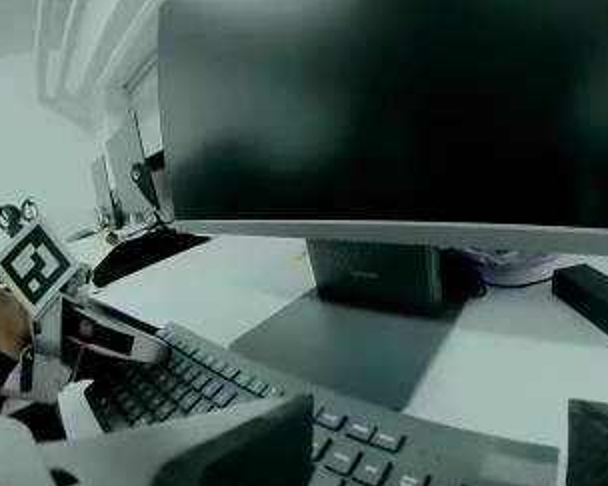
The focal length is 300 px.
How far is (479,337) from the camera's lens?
9.79 inches

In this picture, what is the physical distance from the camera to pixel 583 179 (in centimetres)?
11.2

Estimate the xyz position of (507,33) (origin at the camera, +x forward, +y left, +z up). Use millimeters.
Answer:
(123, -100, 122)

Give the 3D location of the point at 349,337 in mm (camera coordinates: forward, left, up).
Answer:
(300, -41, -94)

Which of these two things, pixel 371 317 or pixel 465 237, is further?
pixel 371 317

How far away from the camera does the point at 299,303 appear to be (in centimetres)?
40.4

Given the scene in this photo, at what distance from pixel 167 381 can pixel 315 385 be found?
15.4 centimetres

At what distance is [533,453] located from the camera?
111mm

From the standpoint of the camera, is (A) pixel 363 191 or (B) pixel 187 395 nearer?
(A) pixel 363 191

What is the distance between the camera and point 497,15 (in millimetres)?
124

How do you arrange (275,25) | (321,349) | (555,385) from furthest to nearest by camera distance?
(321,349)
(275,25)
(555,385)

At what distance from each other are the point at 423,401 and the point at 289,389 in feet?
0.341

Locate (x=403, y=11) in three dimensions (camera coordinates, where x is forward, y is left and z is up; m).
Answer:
(0.164, -0.050, 0.151)

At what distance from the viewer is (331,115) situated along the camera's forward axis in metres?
0.225

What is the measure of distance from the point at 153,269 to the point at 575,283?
893 mm

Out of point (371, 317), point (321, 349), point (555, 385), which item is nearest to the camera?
point (555, 385)

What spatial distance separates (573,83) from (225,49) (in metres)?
0.312

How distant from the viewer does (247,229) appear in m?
0.337

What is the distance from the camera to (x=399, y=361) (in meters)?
0.243

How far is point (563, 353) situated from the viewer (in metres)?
0.186

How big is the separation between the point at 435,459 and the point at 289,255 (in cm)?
53.3

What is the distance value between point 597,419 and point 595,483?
0.018m

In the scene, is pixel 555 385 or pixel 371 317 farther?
pixel 371 317
